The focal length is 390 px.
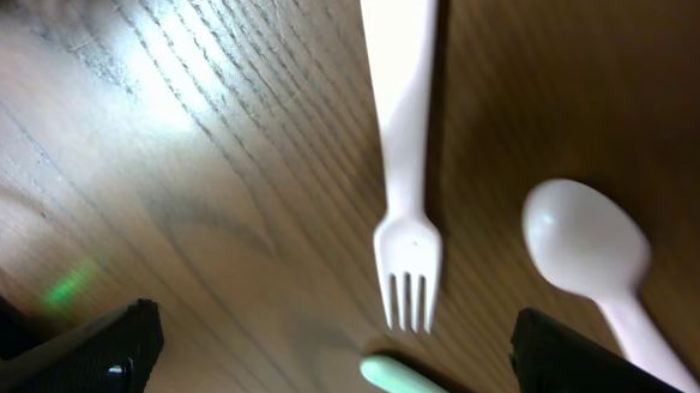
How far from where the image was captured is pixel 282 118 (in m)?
0.139

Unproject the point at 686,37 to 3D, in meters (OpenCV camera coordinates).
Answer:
(0.091, -0.043, 0.108)

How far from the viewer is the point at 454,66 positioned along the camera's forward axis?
12.1 centimetres

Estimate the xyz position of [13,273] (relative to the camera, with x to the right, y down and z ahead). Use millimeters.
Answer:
(-198, 46, 219)

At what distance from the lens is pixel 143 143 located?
0.508 ft

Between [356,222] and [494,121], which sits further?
[356,222]

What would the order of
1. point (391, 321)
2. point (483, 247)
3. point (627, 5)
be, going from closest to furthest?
point (627, 5), point (483, 247), point (391, 321)

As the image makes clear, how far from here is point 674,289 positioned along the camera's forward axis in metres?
0.152

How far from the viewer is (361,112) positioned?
0.437 feet

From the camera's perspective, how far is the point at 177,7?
0.406ft

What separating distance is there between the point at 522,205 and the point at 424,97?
5.5cm

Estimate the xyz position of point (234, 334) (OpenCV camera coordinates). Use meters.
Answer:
(-0.064, 0.077, 0.214)

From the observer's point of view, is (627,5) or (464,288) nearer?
(627,5)

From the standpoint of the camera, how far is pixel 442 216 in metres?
0.150

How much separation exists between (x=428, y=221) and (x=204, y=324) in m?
0.141

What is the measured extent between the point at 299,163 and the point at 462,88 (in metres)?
0.064

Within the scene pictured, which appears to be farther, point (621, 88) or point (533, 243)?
point (533, 243)

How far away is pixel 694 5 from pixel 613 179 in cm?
5.2

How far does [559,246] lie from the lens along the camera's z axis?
14.2 centimetres

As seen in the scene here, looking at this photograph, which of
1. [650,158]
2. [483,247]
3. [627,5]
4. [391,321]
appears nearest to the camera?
[627,5]

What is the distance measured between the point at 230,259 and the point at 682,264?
18.1 centimetres

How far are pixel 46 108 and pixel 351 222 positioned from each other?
0.440ft

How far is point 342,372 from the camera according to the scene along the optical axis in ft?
0.705
